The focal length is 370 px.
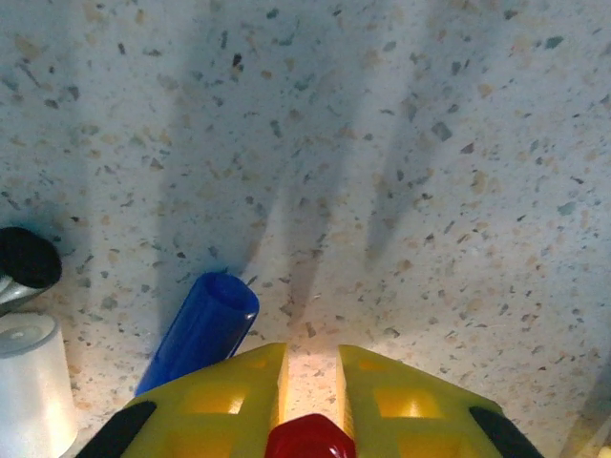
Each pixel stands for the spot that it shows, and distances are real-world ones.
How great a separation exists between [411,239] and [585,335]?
0.066 m

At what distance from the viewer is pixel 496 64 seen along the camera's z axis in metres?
0.076

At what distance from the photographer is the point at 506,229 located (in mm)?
91

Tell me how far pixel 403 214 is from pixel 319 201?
0.79 inches

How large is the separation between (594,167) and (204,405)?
10.2 cm

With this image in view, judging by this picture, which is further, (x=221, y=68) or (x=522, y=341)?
(x=522, y=341)

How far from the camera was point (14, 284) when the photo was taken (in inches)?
2.60

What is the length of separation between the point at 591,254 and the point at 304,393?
0.085m

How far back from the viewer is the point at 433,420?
0.058 m

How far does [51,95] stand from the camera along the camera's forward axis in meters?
0.068

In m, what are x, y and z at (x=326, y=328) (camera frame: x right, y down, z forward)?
(0.005, 0.025, 0.094)

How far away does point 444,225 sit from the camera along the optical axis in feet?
0.289

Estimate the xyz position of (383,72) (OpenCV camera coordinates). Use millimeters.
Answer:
(16, -31, 74)

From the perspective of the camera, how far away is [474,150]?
8.2 centimetres

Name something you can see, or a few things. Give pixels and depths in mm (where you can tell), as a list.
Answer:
- loose blue pen cap [200, 329]: 77 mm
- red pen cap [310, 439]
- white cylinder [31, 386]: 76 mm

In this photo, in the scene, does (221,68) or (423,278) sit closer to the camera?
(221,68)

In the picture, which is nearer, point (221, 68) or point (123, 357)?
point (221, 68)

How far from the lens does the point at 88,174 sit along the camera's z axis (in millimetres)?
74
